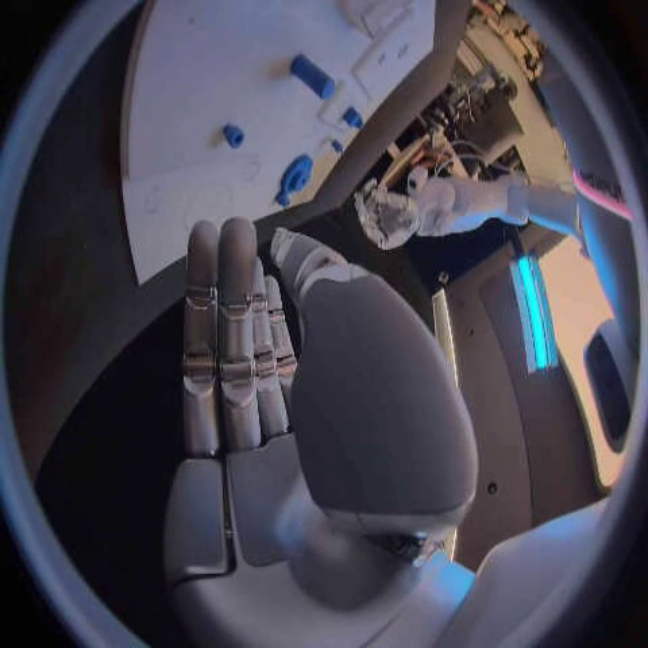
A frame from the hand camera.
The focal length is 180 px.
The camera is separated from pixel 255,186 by 8.3 inches.
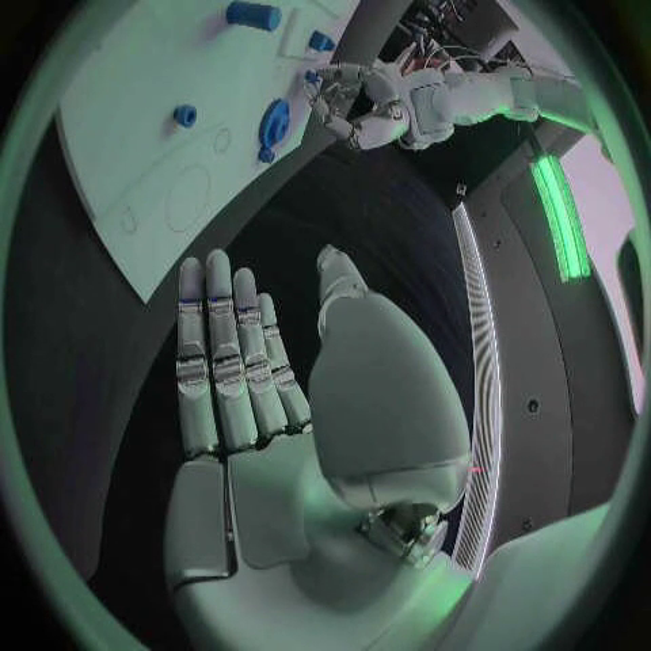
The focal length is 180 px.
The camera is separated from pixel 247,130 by 6.5 inches.
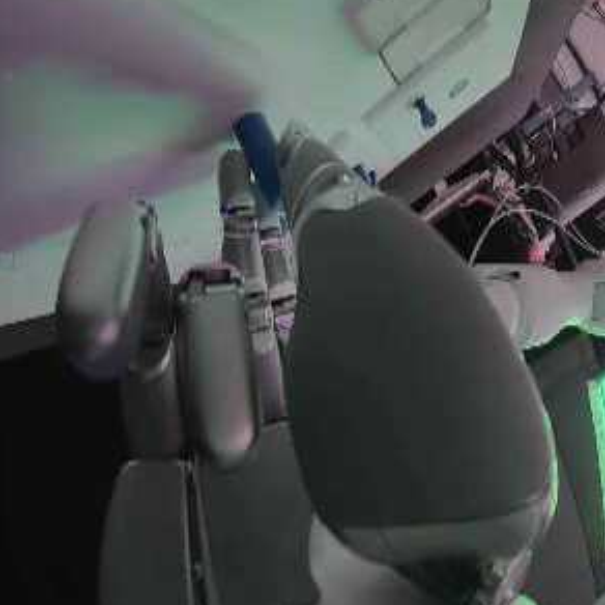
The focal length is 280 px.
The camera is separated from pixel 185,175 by 5.6 inches.
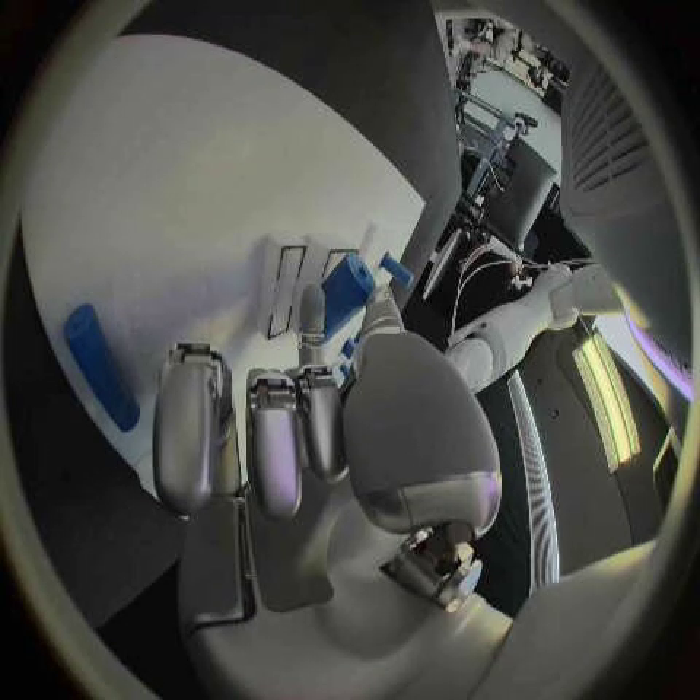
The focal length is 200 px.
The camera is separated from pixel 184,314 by 3.1 inches.
